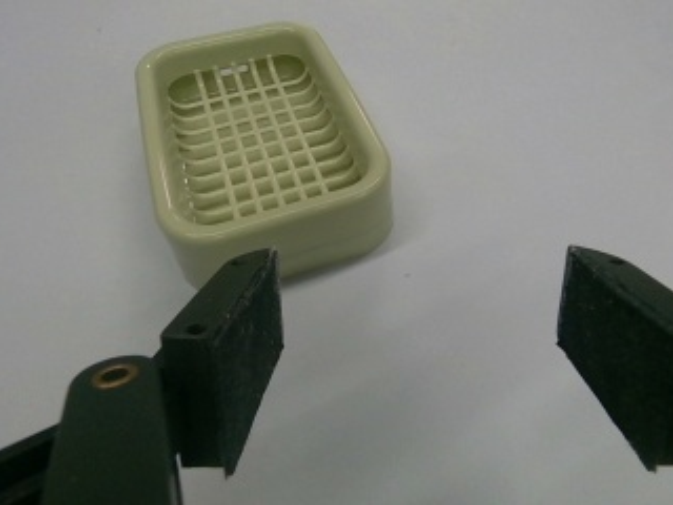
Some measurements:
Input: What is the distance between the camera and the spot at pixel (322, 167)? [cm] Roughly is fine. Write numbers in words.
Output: Eighteen centimetres.
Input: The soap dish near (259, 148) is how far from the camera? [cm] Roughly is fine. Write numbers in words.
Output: Nineteen centimetres.
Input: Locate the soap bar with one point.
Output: Can't see any soap bar.
